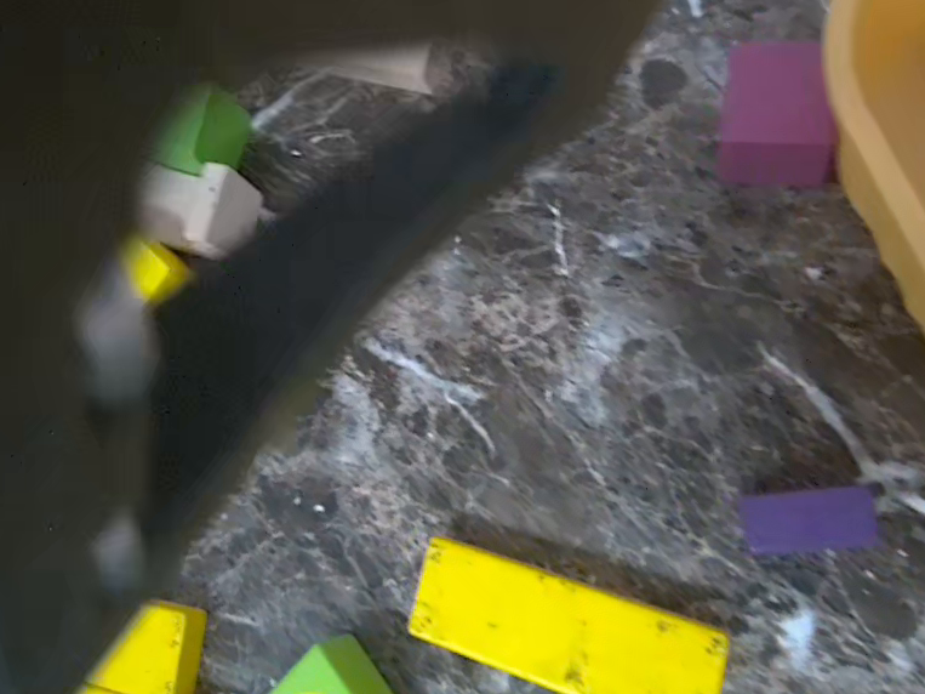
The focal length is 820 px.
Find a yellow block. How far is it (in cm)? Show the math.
Pixel: (571, 638)
Endpoints: (421, 584), (721, 693)
Size in pixels = sqrt((721 - 421)**2 + (693 - 584)**2) = 319 px
True size ~ 8.9 cm
Depth = focal length * true size / size in pixels = 820 * 8.9 / 319 = 22.9 cm
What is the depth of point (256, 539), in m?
0.30
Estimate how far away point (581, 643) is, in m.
0.24
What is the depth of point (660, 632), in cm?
23.2
